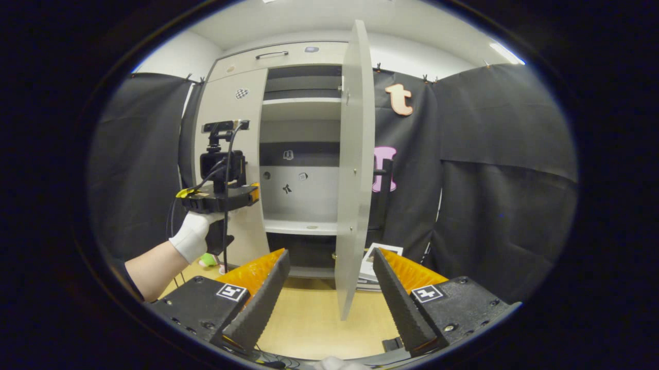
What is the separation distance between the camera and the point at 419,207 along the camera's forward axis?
1.055 m

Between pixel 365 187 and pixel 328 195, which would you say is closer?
pixel 365 187

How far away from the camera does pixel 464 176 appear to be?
77.4 cm

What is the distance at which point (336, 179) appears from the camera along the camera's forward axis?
77.4 centimetres

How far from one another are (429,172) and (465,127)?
1.445ft

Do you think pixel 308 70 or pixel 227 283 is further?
pixel 308 70

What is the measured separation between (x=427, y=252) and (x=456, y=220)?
0.483m

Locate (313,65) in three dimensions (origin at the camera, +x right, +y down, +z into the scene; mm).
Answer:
(-54, -436, 372)

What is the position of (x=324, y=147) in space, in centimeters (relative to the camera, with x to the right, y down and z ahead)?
(-3.1, -21.5, 73.0)

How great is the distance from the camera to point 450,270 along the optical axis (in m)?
0.833

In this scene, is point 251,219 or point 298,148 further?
point 298,148

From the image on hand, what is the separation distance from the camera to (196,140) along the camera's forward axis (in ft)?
1.254

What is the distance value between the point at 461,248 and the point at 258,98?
1370 millimetres

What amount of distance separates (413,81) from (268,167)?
1.187m

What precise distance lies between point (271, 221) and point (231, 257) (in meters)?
0.249

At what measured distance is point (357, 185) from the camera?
20.5 centimetres

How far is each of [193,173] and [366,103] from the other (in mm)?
562

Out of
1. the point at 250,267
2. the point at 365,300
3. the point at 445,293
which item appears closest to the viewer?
the point at 445,293

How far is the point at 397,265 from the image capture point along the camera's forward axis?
0.112 meters

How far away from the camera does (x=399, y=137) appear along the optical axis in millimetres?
945

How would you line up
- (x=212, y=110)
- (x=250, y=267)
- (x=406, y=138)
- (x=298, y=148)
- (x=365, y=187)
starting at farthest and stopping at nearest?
(x=406, y=138) → (x=298, y=148) → (x=212, y=110) → (x=365, y=187) → (x=250, y=267)

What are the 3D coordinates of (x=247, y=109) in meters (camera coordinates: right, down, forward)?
(-0.245, -0.264, 0.385)

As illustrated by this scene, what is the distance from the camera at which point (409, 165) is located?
98.5 centimetres
